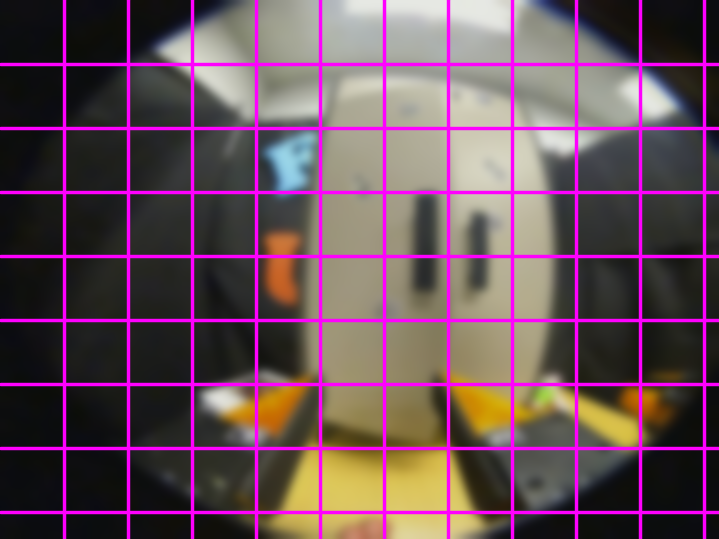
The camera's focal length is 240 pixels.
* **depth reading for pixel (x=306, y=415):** 102 mm
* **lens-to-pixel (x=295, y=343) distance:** 825 mm
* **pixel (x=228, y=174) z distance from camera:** 848 mm
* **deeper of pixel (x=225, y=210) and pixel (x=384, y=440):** Pixel (x=225, y=210)
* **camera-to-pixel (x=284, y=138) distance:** 914 mm
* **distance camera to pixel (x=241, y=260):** 829 mm
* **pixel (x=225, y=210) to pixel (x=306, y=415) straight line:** 959 mm
